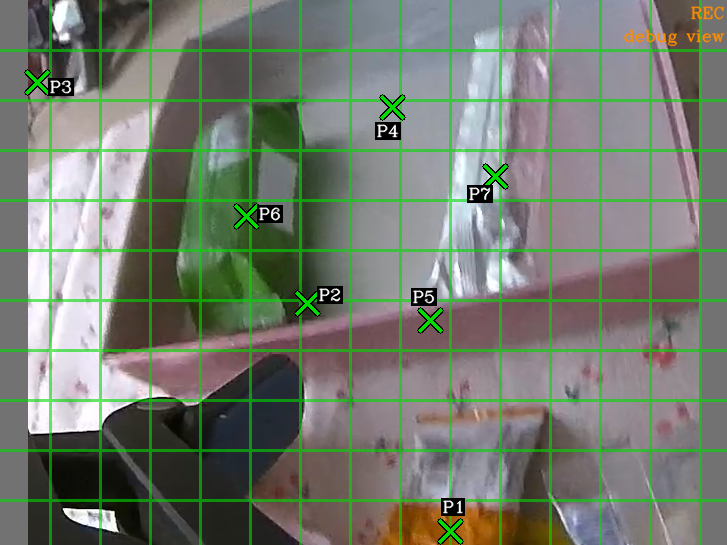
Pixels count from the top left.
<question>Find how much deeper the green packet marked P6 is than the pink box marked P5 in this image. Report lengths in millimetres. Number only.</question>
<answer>59</answer>
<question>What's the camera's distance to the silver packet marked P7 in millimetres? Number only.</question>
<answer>265</answer>
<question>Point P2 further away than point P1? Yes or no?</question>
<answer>Yes.</answer>
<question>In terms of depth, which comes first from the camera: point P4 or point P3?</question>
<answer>point P4</answer>
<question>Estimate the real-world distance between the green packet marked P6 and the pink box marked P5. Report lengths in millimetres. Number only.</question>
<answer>100</answer>
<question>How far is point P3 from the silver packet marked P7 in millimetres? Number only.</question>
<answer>1419</answer>
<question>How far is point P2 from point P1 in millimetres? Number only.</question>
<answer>132</answer>
